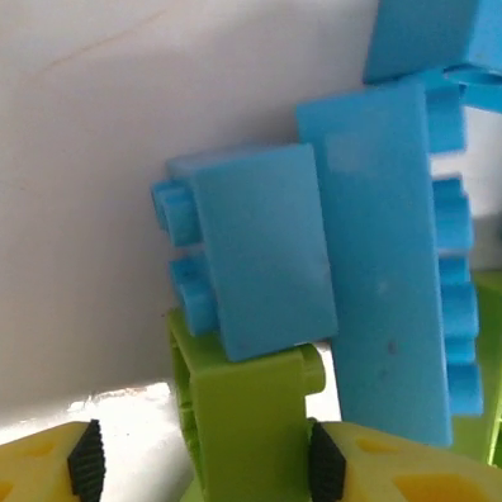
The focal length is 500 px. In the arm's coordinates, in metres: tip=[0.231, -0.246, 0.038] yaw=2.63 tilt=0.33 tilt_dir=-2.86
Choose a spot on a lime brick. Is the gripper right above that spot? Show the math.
Lime brick: at (240, 432)
Where the gripper would land: (204, 446)
Offset right in the image ~ 0.005 m
Offset up in the image ~ 0.007 m
Image right, in the arm's axes = (cos(yaw), sin(yaw)) = (cos(2.63), sin(2.63)) = (-0.872, 0.490)
Image up, in the arm's axes = (-sin(yaw), cos(yaw)) = (-0.490, -0.872)
Move = offset right * image right + offset up * image up = 0.005 * (-0.872, 0.490) + 0.007 * (-0.490, -0.872) = (-0.008, -0.004) m
Goal = tip + move = (0.231, -0.246) + (-0.008, -0.004) = (0.223, -0.250) m
Distance to move = sqrt((-0.008)**2 + (-0.004)**2) = 0.009 m
Lined up (within 0.02 m)? 0.009 < 0.02, so yes
